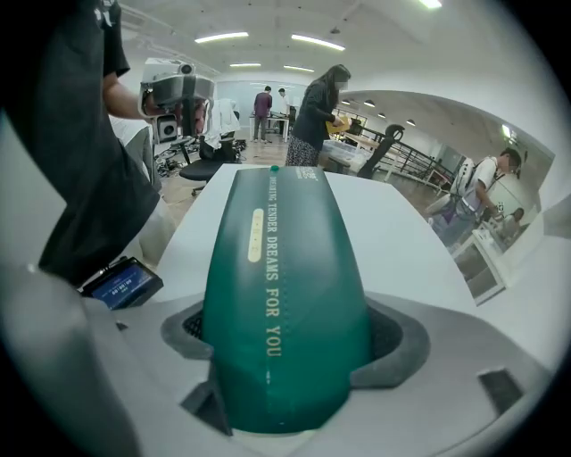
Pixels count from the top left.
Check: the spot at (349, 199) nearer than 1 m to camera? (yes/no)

Yes

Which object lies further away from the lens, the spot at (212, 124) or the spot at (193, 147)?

The spot at (193, 147)

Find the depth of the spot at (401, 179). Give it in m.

3.24 m

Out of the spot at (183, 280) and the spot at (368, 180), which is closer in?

The spot at (183, 280)

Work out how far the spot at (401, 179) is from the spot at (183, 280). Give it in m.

4.97 m

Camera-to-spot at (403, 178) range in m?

3.36 m

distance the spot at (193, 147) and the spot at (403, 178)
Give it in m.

6.49 m

